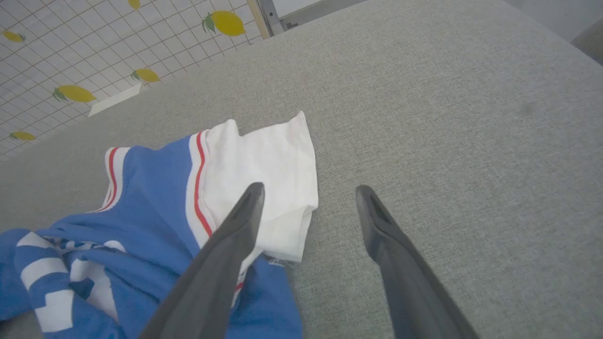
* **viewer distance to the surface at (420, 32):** 0.248m.
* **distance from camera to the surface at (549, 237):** 0.134m.
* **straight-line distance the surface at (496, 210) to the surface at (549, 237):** 0.030m.
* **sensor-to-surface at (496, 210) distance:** 0.148m.
